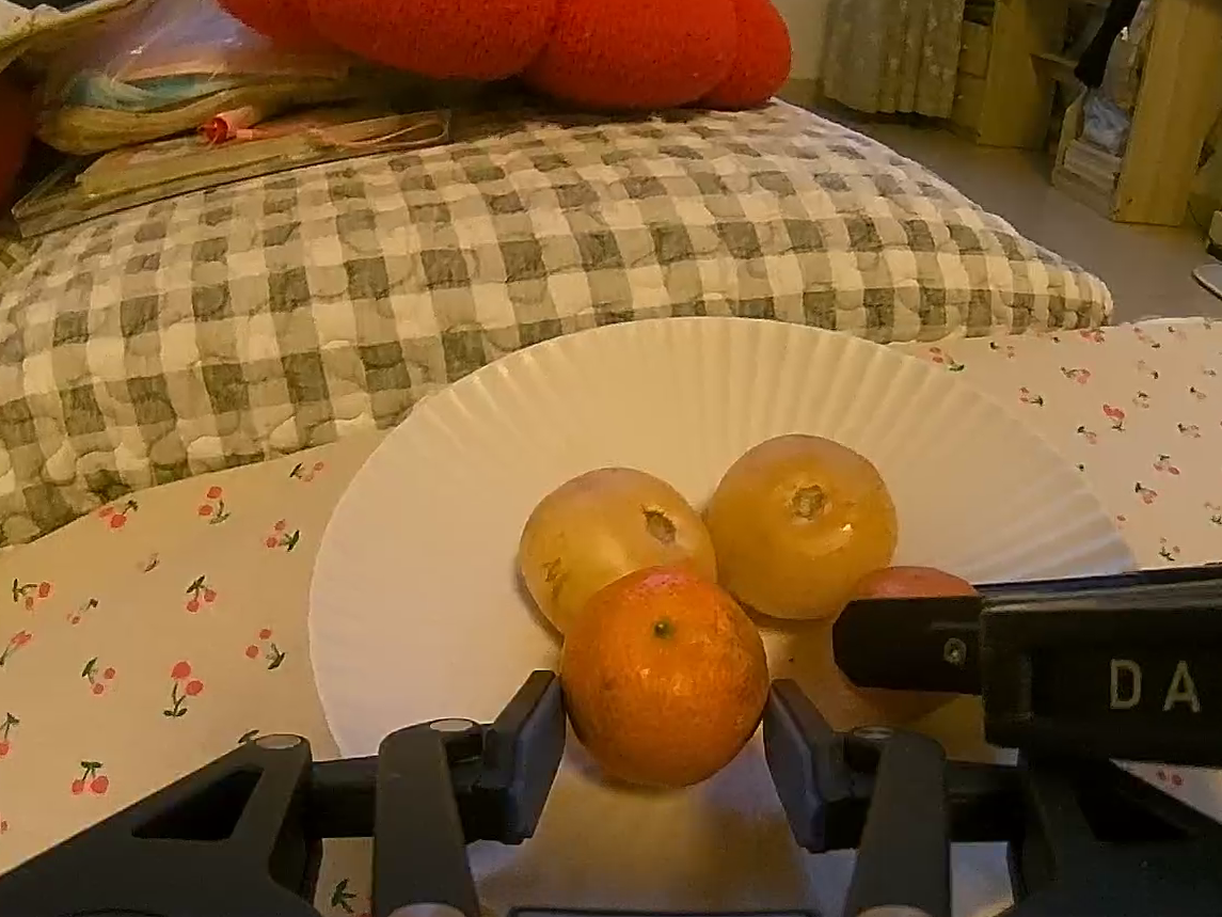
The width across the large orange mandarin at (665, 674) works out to 3.7 cm.
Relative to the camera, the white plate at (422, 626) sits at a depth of 18.3 cm.
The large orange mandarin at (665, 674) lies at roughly 13.4 cm from the camera.
